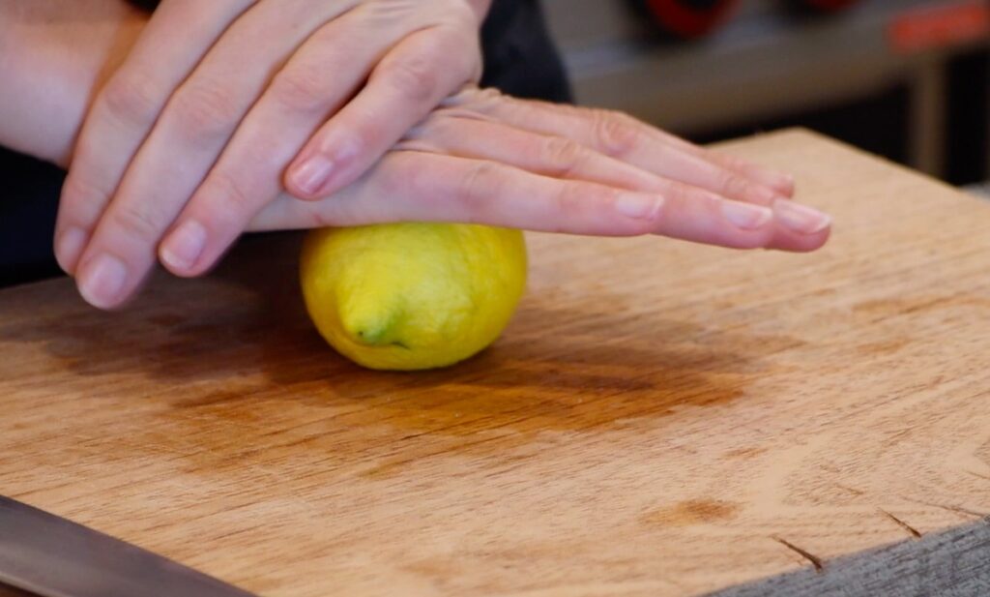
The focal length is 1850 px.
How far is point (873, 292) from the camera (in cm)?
58.2
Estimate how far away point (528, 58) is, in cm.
71.6
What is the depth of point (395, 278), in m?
0.521
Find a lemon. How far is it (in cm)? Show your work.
Position in the image: (411, 290)
Endpoints: (304, 294), (524, 286)
Size in pixels = √((524 − 304)² + (294 − 286)²) = 220 px
Real size ≈ 6.3 cm
Depth = focal length × real size ÷ size in pixels = 1850 × 6.3 ÷ 220 = 53.0 cm
